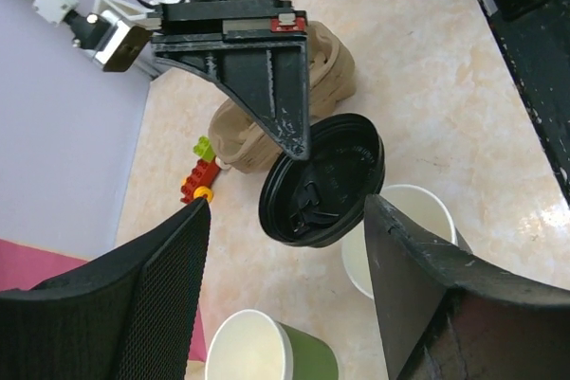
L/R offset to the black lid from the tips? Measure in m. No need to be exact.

right 0.02 m

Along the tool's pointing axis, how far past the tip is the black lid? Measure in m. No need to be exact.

about 0.07 m

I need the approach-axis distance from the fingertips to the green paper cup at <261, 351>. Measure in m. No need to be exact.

about 0.01 m

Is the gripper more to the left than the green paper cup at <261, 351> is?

no

